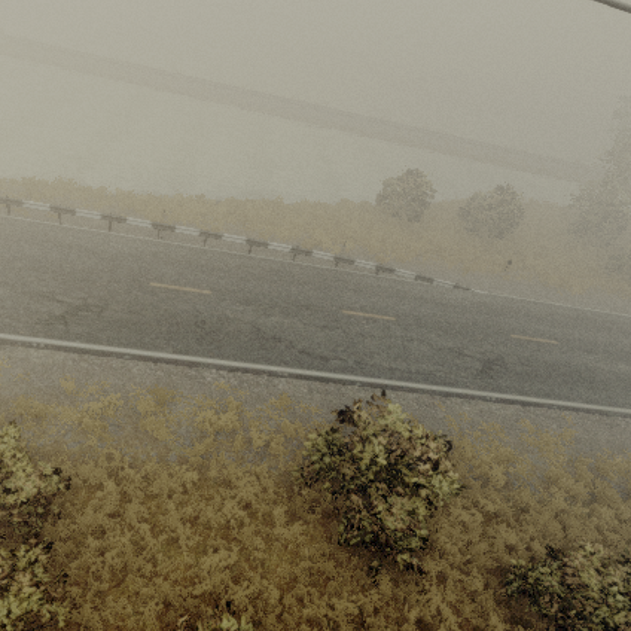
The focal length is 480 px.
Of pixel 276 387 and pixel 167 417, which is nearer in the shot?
pixel 167 417

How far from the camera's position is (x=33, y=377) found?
1235cm

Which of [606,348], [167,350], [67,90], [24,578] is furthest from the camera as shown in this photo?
[67,90]

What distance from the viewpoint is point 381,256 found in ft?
78.4

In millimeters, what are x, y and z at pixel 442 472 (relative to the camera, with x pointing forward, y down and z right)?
(9919, 3148, 2493)

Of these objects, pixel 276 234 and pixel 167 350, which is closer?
pixel 167 350

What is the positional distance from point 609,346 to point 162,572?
68.6 feet

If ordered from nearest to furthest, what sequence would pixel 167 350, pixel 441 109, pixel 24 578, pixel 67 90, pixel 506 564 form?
pixel 24 578 → pixel 506 564 → pixel 167 350 → pixel 67 90 → pixel 441 109

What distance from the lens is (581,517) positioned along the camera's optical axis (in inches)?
565

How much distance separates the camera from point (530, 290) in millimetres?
25955

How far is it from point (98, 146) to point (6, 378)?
69.6ft

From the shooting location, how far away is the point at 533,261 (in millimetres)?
28622

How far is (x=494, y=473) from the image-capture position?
1395 cm

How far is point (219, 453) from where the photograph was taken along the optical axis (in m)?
12.2

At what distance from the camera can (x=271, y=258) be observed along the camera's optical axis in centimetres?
2111

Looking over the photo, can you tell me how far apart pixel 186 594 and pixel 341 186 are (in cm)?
2839

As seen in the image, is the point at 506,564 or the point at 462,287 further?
the point at 462,287

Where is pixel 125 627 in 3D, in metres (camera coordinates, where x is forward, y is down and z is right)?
(8.67, 5.88, -3.61)

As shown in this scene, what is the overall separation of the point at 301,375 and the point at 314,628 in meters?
7.24

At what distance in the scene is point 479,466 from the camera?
1432 cm

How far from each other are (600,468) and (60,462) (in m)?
15.7
